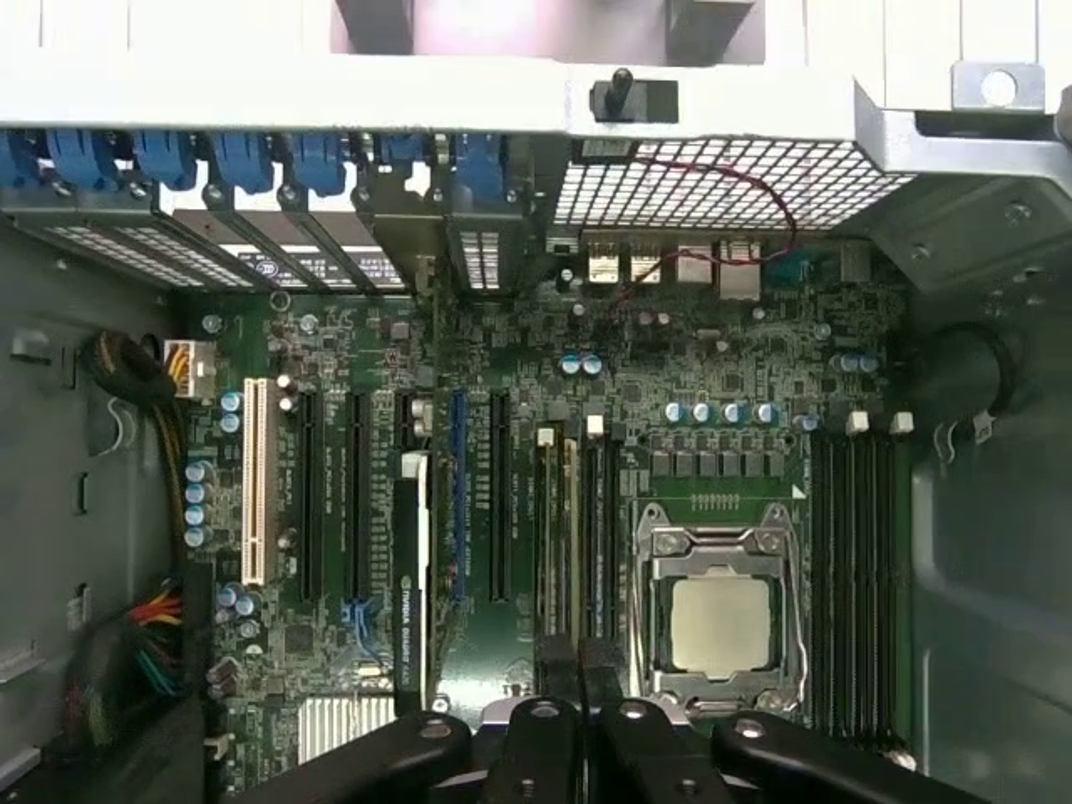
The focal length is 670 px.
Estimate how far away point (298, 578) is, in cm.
27.8
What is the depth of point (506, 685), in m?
0.288
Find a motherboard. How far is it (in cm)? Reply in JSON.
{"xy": [441, 481], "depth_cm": 22.8}
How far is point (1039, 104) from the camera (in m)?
0.166
